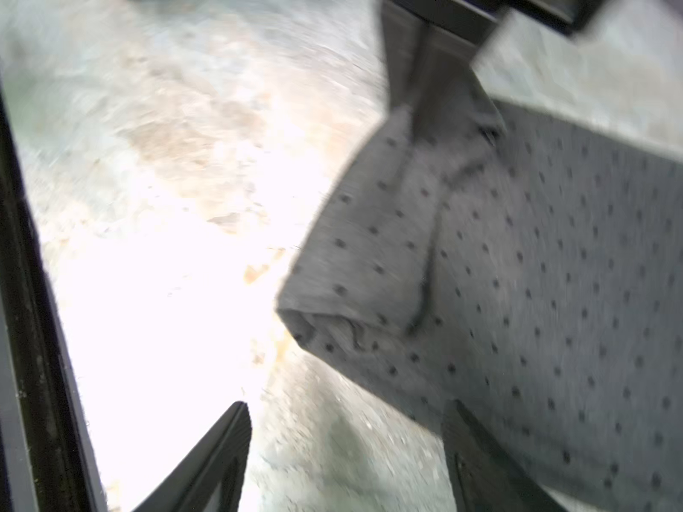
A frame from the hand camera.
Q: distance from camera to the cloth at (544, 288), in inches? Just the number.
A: 7.4
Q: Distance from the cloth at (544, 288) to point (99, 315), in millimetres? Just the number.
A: 269
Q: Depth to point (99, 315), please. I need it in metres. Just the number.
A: 0.158
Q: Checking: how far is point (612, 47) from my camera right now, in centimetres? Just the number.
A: 32.3
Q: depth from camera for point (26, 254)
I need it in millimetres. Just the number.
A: 164
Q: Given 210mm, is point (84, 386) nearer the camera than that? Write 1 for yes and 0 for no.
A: 1
